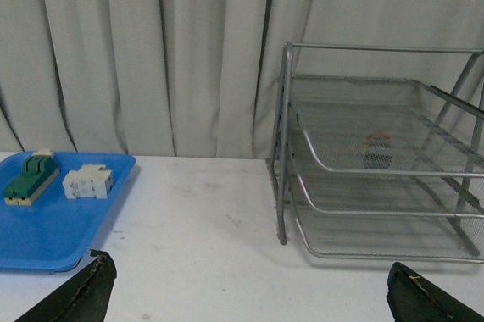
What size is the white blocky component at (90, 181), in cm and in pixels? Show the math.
True size ≈ 8.4 cm
Endpoints: (63, 181), (113, 181)
Size in the image = 113 - 63 = 50 px
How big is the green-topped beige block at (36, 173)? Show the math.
True size ≈ 12.1 cm
Endpoints: (10, 205), (52, 155)
Size in the image = sqrt((52 - 10)^2 + (205 - 155)^2) = 65 px
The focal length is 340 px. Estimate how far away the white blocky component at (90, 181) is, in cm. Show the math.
Depth = focal length * true size / size in the image = 340 * 8.4 / 50 = 57.1 cm
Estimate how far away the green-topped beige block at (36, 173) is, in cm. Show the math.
Depth = focal length * true size / size in the image = 340 * 12.1 / 65 = 63.3 cm
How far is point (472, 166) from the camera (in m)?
0.493
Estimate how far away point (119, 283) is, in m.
0.434
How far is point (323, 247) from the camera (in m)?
0.496
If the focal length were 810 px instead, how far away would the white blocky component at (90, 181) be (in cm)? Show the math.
Depth = focal length * true size / size in the image = 810 * 8.4 / 50 = 136.1 cm
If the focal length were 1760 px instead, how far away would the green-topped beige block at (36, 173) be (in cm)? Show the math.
Depth = focal length * true size / size in the image = 1760 * 12.1 / 65 = 327.6 cm
